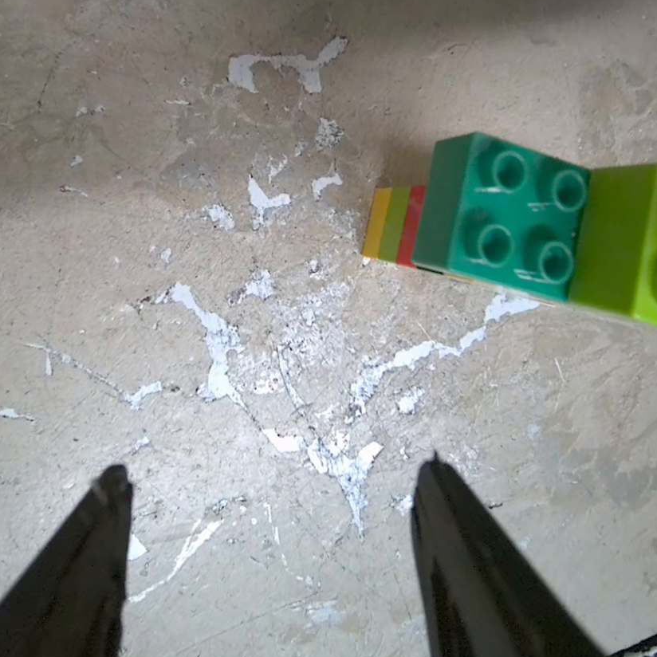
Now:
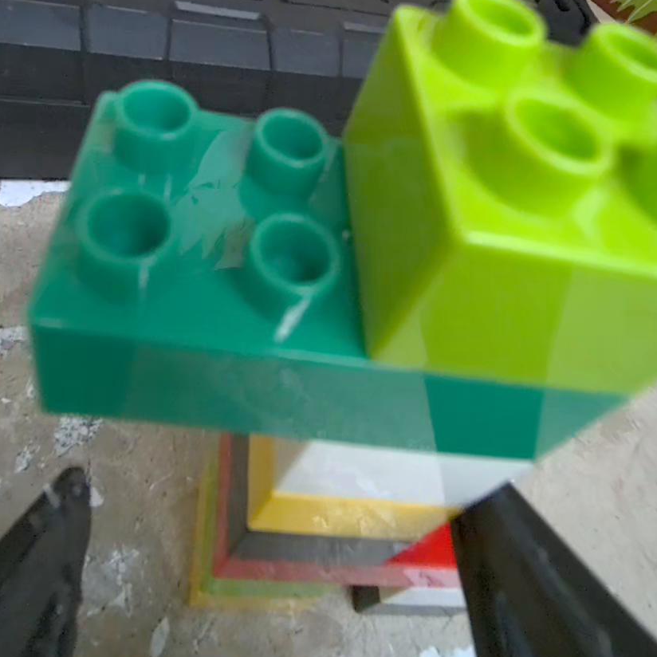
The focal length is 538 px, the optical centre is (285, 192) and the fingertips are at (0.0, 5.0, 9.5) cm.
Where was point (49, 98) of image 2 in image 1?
out of view
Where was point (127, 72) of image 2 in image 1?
out of view
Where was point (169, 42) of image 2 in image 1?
out of view
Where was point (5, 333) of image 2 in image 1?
[283, 60]
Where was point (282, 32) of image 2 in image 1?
out of view
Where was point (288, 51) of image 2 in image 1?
out of view
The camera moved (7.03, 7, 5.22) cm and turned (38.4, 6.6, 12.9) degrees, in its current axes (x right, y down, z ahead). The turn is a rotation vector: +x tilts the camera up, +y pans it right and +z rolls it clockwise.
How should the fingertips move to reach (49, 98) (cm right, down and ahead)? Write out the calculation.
Same point in image 1: out of view, so can't triangulate
Depth by eye ≈ 18.2 cm
Right of the camera ≈ -8.0 cm
Down from the camera ≈ -3.0 cm
From the fingertips = (right, down, depth) - fingertips = (-8.0, -3.0, 18.2) - (0.0, 5.0, 9.5) = (-8.0, -8.0, 8.7) cm
Is that point where the fingertips would close? no
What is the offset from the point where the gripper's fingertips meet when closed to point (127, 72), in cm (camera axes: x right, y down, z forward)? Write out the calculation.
Same point in image 1: out of view, so can't triangulate
Depth by eye ≈ 18.3 cm
Right of the camera ≈ -5.4 cm
Down from the camera ≈ -3.8 cm
From the fingertips = (right, down, depth) - fingertips = (-5.4, -3.8, 18.3) - (0.0, 5.0, 9.5) = (-5.4, -8.8, 8.8) cm
Is that point where the fingertips would close? no
